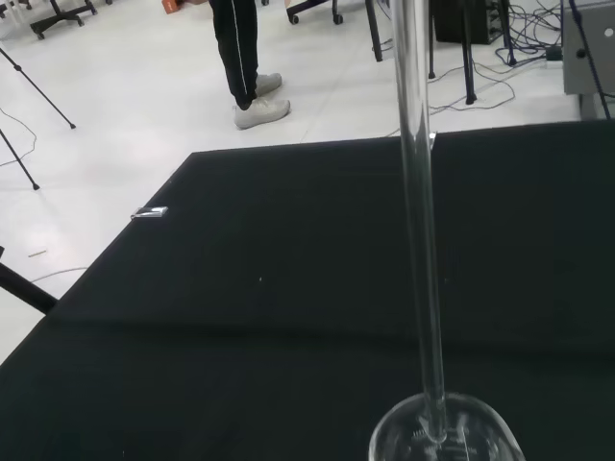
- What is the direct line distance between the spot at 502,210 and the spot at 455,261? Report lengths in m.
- I get 0.083 meters.
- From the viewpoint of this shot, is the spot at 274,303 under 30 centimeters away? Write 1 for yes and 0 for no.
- 0
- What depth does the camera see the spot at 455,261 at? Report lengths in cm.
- Roughly 52.3 centimeters.
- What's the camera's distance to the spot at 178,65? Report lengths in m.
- I'd estimate 3.892 meters.
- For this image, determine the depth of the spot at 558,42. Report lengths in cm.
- The camera is 264.8 centimeters from the spot at 558,42.
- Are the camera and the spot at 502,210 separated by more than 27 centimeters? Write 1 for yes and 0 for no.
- 1
